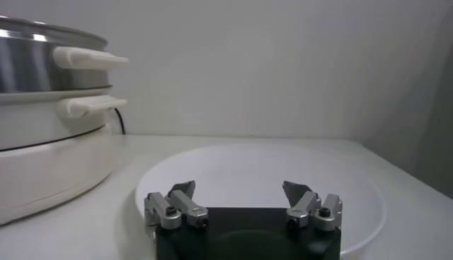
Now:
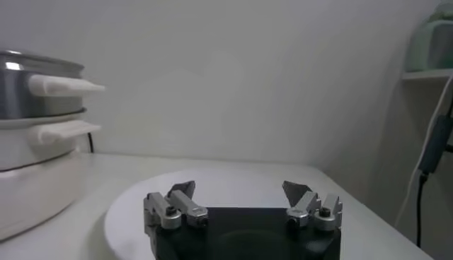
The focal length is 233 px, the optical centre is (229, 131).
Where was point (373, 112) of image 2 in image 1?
[423, 77]
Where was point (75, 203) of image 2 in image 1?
[109, 178]
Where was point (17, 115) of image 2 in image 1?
[46, 88]
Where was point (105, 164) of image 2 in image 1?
[137, 143]
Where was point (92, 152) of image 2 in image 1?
[123, 132]
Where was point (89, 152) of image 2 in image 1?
[121, 132]
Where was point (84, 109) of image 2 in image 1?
[110, 86]
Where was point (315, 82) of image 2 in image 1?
[353, 46]
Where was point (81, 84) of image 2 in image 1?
[104, 55]
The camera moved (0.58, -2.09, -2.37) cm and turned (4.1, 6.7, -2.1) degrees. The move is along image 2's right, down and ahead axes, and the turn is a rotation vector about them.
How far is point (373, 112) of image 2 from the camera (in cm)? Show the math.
Same point in image 1: (423, 77)
Lens distortion: small
Without the rotation = (423, 77) rotated by (-4.1, -6.7, 2.1) degrees = (380, 104)
Disparity in y = 104 - 112 = -8 px, too small to triangulate
Depth ≈ 64.8 cm
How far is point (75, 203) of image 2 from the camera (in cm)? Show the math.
Same point in image 1: (109, 178)
Lens distortion: small
Without the rotation = (109, 178) rotated by (-4.1, -6.7, 2.1) degrees = (67, 194)
Disparity in y = 194 - 203 = -9 px, too small to triangulate
Depth ≈ 36.8 cm
